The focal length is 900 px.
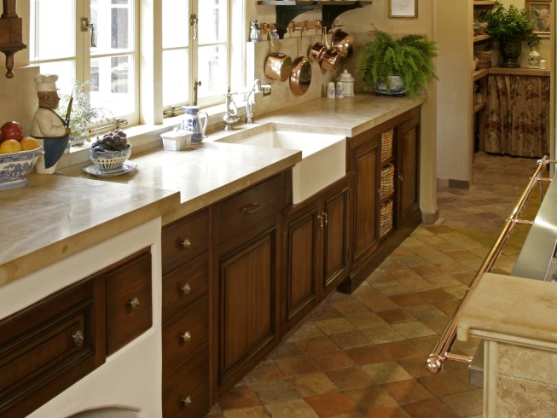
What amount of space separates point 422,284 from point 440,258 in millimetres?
555

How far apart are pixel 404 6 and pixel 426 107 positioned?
0.72 m

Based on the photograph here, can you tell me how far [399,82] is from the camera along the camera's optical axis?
6.02m

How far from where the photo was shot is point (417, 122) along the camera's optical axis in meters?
6.22

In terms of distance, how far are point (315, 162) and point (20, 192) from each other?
182 centimetres

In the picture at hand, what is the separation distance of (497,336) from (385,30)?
4866 mm

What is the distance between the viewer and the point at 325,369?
13.1ft

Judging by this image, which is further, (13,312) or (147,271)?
(147,271)

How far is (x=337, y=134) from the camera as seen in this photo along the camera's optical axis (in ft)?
15.5

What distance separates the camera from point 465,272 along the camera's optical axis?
17.8 feet

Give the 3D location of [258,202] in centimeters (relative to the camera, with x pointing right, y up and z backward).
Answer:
(-8, 3, -366)

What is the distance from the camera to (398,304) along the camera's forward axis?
16.0 ft

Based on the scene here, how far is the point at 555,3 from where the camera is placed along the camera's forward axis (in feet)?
19.2

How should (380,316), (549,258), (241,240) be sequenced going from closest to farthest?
(549,258) < (241,240) < (380,316)

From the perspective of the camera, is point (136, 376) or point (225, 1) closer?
point (136, 376)

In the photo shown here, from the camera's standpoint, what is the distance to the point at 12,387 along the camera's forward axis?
6.95 ft

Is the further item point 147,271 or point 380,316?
point 380,316

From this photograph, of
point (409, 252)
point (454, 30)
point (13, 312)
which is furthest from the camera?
point (454, 30)

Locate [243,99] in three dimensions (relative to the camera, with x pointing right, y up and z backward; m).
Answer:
(-0.20, 0.61, -4.98)

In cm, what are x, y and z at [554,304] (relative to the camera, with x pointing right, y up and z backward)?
(54, -18, -176)

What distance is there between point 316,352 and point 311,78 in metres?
2.28

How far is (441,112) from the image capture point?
7864 millimetres

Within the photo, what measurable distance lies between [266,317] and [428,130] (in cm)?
291
